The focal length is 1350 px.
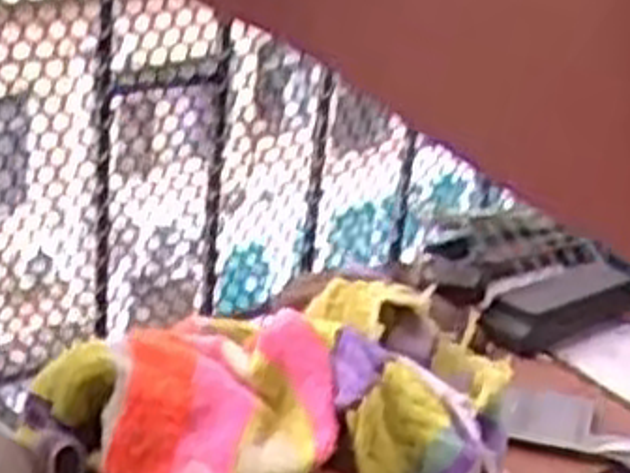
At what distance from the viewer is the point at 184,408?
81.7cm

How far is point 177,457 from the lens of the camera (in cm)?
79.7

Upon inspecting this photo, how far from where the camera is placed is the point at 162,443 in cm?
79.9

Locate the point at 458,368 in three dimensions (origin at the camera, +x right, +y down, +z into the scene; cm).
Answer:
(9.8, 9.0, 91.5)

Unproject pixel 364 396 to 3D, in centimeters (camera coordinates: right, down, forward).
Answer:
(3.0, 9.7, 81.0)

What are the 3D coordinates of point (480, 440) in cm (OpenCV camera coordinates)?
(11.1, 13.6, 89.2)

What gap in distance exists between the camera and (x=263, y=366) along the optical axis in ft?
2.775

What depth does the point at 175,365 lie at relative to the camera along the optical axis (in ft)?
2.736

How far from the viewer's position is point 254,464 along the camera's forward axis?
2.601ft

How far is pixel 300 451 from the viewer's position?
798 mm

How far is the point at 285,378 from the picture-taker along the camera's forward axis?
84.2 centimetres

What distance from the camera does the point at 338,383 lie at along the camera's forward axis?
0.837 meters
